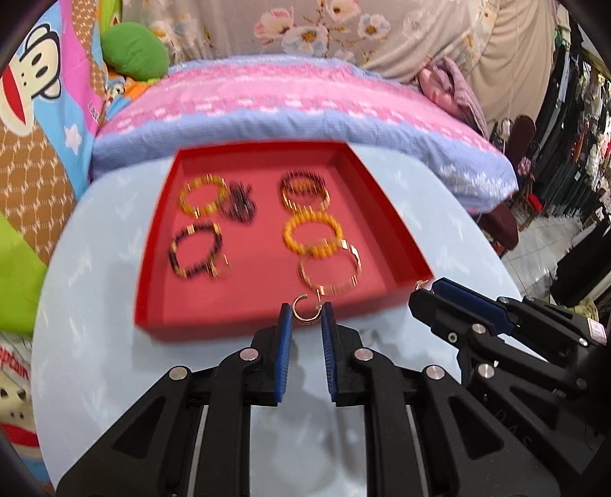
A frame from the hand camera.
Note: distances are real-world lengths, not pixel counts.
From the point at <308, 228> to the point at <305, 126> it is 9.9 inches.
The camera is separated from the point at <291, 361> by 6.9 inches.
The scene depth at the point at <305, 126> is 15.9 inches.
